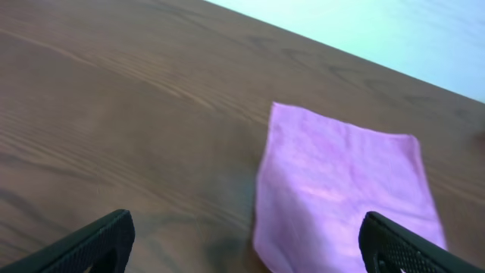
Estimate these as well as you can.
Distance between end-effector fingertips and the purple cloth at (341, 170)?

About 34.5 cm straight-line.

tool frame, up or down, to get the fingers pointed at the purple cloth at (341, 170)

Move the gripper down.

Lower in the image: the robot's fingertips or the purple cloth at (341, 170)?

The robot's fingertips are lower in the image.

